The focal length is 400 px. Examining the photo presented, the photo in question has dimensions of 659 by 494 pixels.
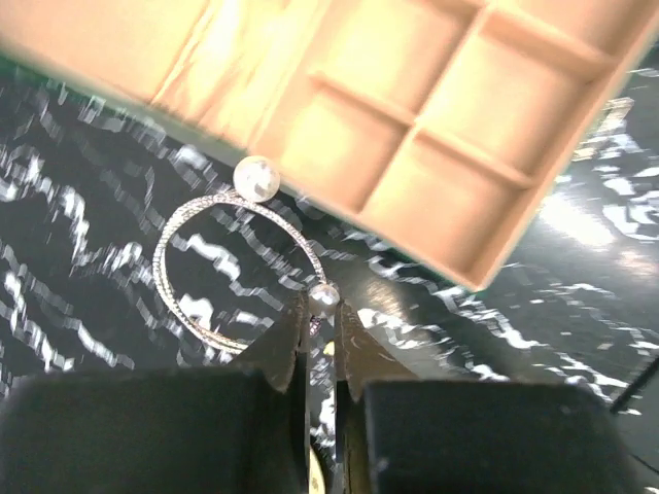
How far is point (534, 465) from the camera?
3.0cm

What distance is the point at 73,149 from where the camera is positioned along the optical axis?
35.0cm

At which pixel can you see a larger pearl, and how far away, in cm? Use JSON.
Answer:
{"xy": [255, 179], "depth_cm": 13.3}

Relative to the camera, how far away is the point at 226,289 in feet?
1.091

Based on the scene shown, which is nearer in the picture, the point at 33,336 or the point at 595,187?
the point at 595,187

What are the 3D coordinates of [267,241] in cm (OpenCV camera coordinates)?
(-5.1, -0.7, 32.1)

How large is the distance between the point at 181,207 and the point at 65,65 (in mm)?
157

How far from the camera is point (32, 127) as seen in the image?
35.6 cm

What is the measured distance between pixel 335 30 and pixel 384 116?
6.9 centimetres

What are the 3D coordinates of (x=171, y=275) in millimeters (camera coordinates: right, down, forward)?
(-136, 21, 342)

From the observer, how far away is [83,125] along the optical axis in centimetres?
34.5

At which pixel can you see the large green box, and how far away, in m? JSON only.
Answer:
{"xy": [432, 124], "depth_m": 0.278}

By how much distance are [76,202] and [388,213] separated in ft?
0.907

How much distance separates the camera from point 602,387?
0.110 feet

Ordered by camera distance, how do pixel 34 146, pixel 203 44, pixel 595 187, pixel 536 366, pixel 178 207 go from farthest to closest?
1. pixel 34 146
2. pixel 178 207
3. pixel 536 366
4. pixel 595 187
5. pixel 203 44

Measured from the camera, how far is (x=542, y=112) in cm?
26.4

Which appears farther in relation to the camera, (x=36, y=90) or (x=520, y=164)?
(x=36, y=90)

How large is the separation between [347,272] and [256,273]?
74 millimetres

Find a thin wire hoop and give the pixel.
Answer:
[158,270]

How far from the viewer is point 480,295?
11.44 inches
